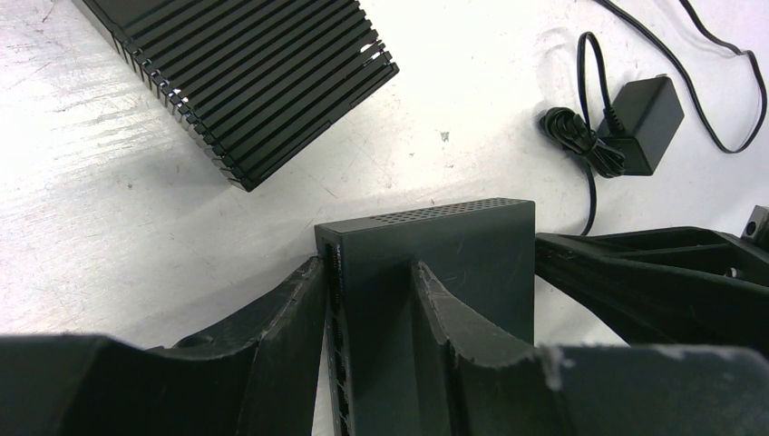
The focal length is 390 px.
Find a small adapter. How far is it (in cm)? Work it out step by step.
Location: (647, 104)
Edge pixels: (624, 153), (667, 77)
Size in the image = sqrt((667 - 624)^2 + (153 - 77)^2) = 87 px
Actual size ≈ 5.1 cm
Depth = focal length * actual size / size in the image = 390 * 5.1 / 87 = 22.9 cm
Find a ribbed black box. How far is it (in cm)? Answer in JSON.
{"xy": [257, 68], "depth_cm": 11.2}
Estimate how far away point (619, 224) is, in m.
0.267
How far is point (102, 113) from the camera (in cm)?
11.6
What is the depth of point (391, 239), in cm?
14.4
